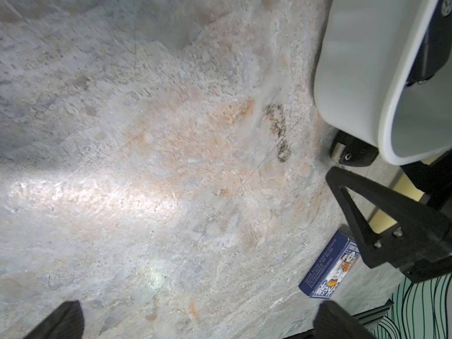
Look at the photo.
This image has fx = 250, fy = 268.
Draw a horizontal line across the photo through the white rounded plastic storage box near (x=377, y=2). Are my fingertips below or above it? below
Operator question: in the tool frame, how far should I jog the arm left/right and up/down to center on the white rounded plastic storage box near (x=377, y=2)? right by 0.096 m and up by 0.105 m
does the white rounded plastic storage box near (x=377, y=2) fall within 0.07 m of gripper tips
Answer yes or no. no
